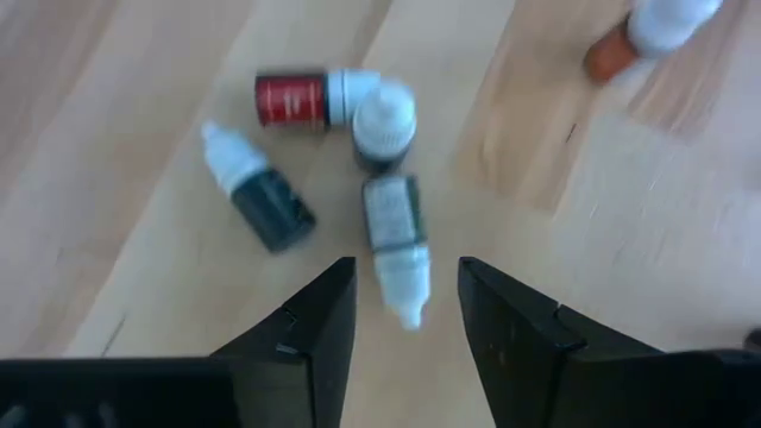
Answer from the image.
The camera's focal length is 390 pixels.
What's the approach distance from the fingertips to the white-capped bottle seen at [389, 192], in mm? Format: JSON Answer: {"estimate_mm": 16}
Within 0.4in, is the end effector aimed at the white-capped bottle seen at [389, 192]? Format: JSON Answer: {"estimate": false}
